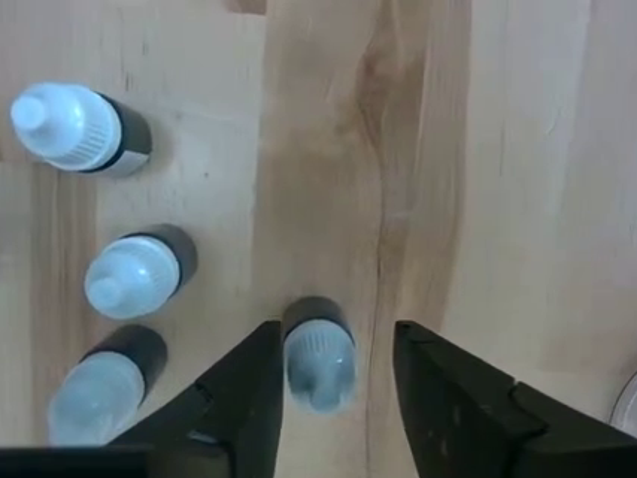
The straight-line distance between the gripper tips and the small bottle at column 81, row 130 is 7.1 cm.
